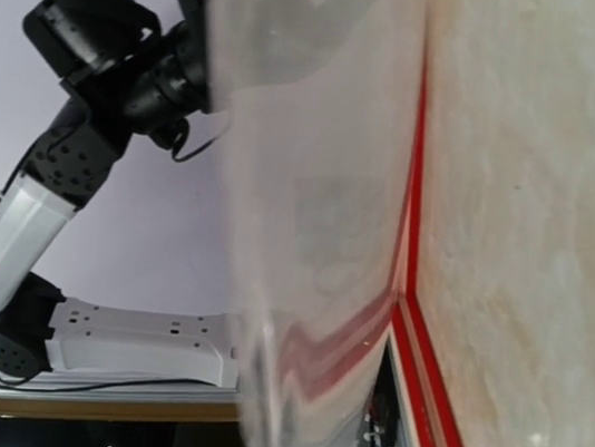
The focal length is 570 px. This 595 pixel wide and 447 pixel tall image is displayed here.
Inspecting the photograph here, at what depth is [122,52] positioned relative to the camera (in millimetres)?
360

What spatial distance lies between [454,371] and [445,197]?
0.308 ft

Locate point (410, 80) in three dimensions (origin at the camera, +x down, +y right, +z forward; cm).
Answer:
(-8.6, 6.9, 33.6)

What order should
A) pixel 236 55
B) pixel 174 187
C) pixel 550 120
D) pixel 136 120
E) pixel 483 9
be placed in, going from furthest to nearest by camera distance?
pixel 174 187, pixel 136 120, pixel 236 55, pixel 483 9, pixel 550 120

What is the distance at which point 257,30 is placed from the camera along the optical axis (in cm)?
31.1

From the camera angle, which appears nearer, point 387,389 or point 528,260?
point 528,260

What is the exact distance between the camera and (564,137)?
155mm

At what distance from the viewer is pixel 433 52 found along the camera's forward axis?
304 millimetres

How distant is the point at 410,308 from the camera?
392mm

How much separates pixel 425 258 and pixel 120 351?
0.33 meters

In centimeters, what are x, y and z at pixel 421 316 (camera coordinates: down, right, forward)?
(6.3, 8.4, 37.9)

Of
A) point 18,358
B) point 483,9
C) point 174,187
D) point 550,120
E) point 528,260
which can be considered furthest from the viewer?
point 174,187

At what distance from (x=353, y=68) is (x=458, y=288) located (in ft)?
0.44

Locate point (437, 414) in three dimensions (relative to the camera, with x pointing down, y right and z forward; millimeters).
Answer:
(107, 79, 308)

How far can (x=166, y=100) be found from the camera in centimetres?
37.4

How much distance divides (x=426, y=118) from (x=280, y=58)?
0.10 m

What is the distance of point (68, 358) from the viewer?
1.757 feet

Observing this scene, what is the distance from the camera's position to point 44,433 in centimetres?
414.7

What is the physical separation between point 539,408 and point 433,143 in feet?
0.59

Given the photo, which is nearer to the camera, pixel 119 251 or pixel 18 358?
pixel 18 358

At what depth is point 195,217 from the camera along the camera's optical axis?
2.427ft

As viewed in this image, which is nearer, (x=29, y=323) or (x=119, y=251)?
(x=29, y=323)
